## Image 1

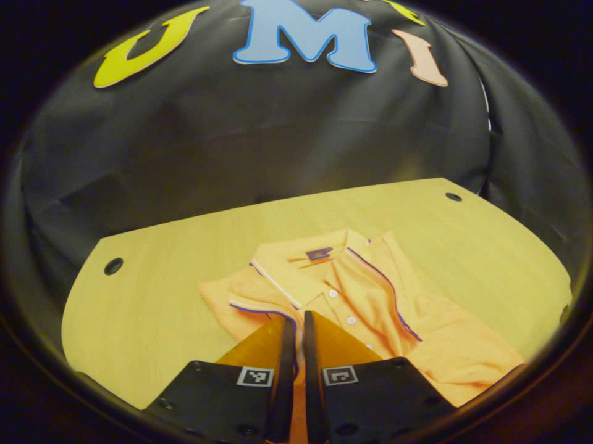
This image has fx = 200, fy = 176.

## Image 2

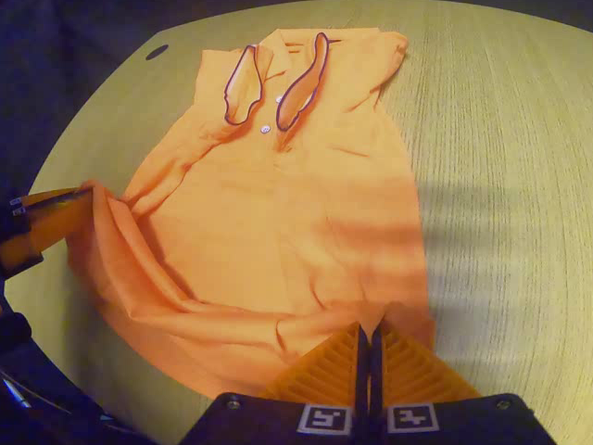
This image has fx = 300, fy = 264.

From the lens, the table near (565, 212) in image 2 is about 151 millimetres away.
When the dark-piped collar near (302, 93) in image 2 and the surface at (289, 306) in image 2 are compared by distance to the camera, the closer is the surface at (289, 306) in image 2.
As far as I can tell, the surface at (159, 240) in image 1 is 334 millimetres from the camera.
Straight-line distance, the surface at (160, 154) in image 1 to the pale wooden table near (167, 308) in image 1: 344 millimetres.
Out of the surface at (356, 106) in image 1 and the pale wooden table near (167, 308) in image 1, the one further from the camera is the surface at (356, 106) in image 1.
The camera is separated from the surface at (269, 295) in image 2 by 193 millimetres.
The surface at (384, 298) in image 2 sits 169 millimetres from the camera.
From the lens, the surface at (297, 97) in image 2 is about 236 millimetres away.
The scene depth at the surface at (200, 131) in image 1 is 329 millimetres.
